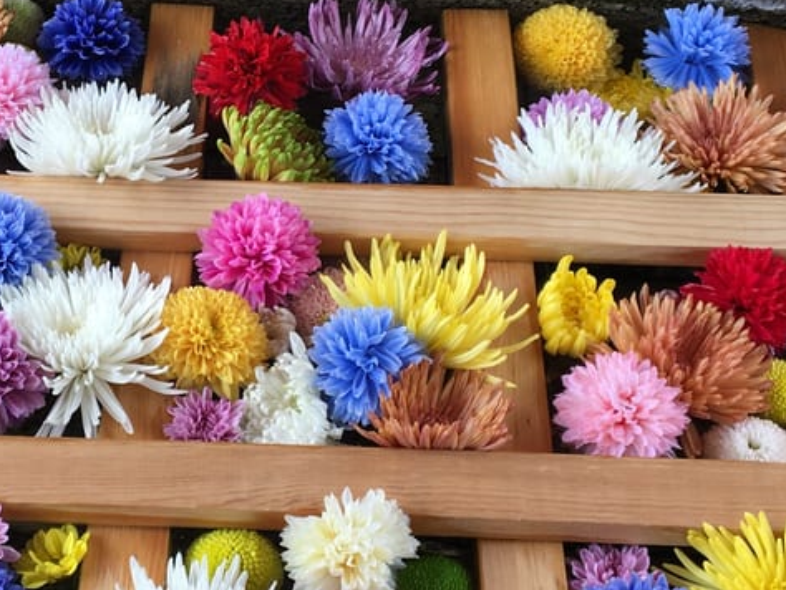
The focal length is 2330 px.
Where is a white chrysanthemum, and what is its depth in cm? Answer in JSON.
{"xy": [586, 154], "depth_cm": 138.6}
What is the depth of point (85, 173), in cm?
138.2
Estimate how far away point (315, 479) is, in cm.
121.6
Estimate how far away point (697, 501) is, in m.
1.213
